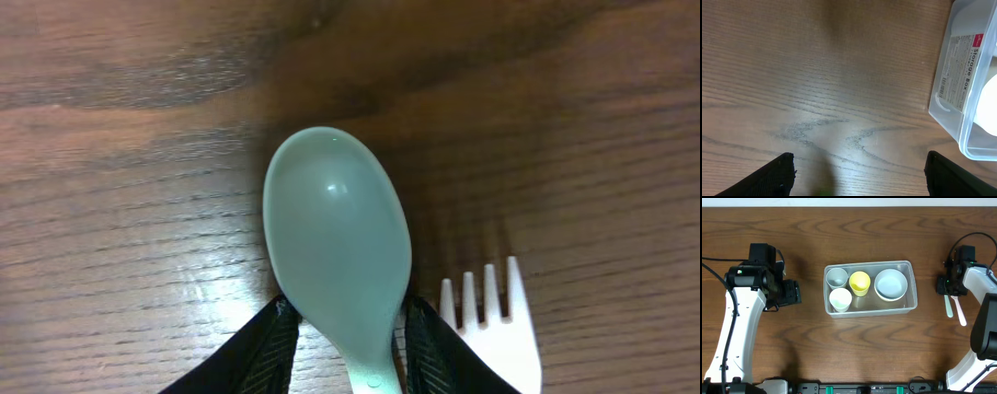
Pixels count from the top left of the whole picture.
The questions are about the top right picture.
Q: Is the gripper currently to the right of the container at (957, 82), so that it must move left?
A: nope
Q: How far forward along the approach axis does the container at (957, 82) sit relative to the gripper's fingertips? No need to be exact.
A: 5 in
